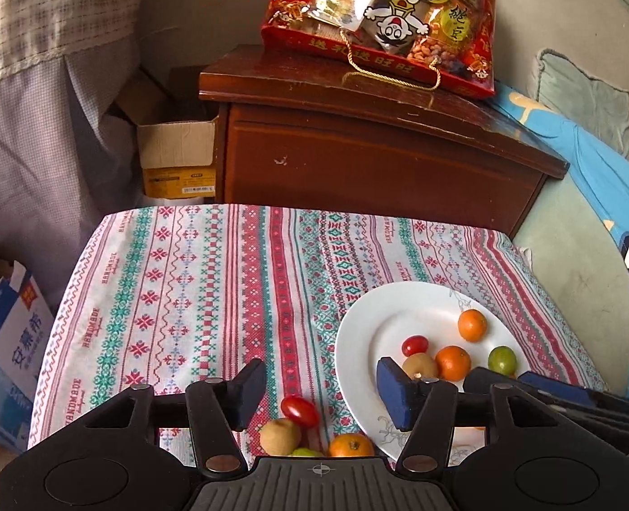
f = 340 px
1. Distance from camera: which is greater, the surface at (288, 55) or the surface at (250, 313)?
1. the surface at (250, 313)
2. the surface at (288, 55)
2
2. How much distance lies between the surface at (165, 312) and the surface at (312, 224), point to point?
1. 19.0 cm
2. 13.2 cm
1
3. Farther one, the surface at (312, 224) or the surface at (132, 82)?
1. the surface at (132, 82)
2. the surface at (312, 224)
1
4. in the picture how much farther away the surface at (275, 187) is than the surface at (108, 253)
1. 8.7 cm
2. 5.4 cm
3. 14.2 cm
1
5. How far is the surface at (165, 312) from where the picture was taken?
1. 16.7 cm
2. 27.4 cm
2
